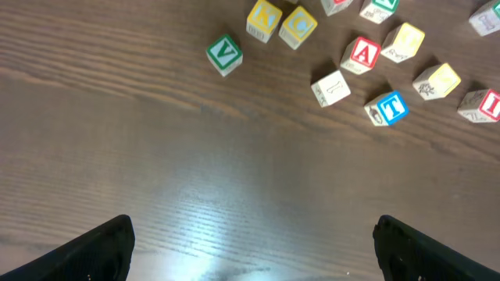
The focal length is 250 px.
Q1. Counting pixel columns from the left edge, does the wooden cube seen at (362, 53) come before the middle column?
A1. No

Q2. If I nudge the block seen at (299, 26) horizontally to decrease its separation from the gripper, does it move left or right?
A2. Left

